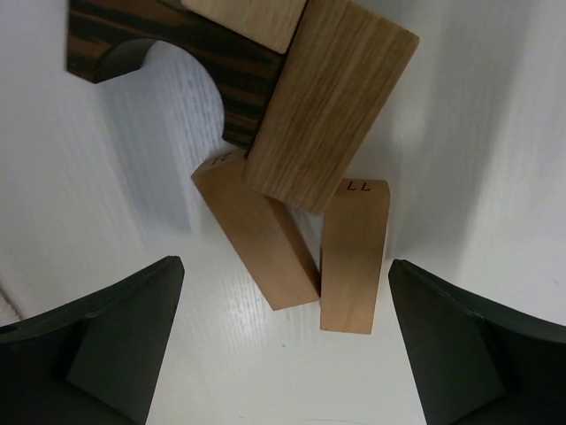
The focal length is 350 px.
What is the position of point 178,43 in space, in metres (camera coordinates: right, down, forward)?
(-0.030, -0.046, 0.093)

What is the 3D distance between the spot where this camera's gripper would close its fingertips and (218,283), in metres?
0.045

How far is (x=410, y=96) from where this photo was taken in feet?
0.388

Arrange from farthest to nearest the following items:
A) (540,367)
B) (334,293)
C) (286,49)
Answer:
(334,293) → (286,49) → (540,367)

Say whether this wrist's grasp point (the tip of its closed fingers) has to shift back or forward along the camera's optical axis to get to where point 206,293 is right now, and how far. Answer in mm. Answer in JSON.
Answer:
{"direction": "forward", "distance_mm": 33}

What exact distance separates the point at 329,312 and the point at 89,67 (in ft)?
0.422

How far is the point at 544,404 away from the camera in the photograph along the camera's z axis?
62 mm

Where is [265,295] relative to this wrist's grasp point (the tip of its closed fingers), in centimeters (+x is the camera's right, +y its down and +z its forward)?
(-0.8, 1.4, 0.8)

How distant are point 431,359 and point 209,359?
0.481ft

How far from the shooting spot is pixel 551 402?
0.198 feet

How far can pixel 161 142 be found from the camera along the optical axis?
0.140 m

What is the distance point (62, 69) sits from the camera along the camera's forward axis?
0.423 ft

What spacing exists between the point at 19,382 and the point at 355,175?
0.115 meters

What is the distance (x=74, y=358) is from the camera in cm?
7.6

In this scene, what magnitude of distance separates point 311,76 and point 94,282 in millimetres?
165

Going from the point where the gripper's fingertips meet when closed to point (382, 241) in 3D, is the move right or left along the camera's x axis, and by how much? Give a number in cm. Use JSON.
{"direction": "right", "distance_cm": 3.9}

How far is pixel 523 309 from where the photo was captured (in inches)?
6.32

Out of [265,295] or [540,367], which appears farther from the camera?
[265,295]

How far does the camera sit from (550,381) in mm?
59

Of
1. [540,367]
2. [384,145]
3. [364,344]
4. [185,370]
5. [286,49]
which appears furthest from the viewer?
[185,370]

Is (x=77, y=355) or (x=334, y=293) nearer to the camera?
(x=77, y=355)

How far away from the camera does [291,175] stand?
0.109 m

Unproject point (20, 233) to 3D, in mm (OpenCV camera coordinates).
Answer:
(-138, 8, 176)

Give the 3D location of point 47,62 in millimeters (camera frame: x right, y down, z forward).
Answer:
(-90, -58, 128)

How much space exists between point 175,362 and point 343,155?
182 mm

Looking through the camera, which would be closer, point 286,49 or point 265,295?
point 286,49

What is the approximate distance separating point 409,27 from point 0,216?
0.201 m
